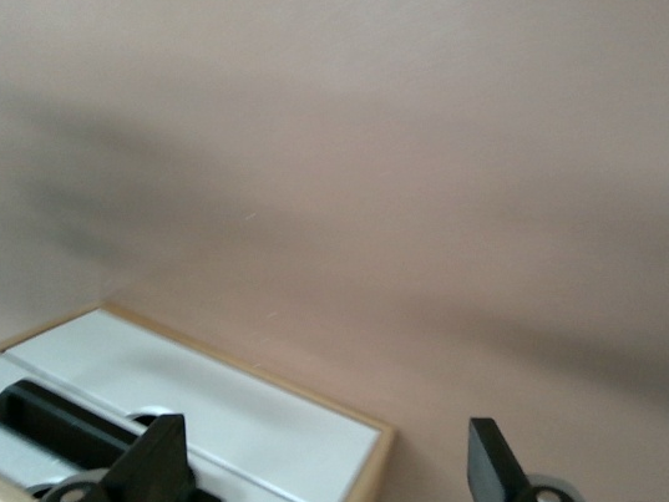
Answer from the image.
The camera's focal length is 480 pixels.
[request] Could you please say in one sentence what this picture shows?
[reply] It shows a white-panelled object with wood-coloured edges against a plain pinkish-beige surface, with black gripper parts along the bottom of the view.
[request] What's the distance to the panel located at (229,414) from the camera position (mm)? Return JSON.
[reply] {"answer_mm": 398}
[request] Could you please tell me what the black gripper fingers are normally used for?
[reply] They are normally used for grasping and holding objects.
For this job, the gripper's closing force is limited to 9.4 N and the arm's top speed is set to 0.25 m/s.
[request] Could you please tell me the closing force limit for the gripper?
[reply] 9.4 N
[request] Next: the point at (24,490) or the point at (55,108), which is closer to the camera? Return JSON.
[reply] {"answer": "point at (24,490)"}
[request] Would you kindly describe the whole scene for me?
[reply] Most of the view is a smooth, pinkish-beige surface with soft, dark shadows across it. At the lower left is an object with white panels and light wood-coloured edging. Black gripper parts reach in from the bottom at the left and right.
